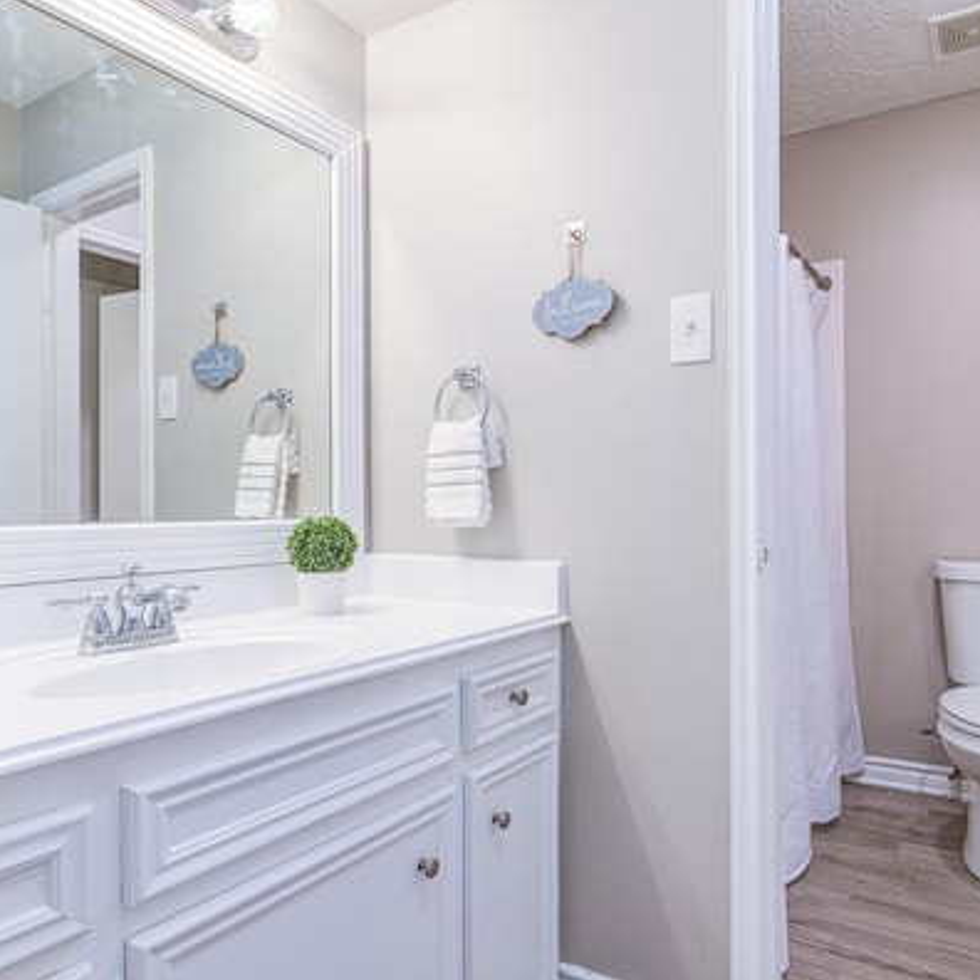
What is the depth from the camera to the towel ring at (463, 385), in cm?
159.9
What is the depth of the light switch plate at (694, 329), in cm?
135.4
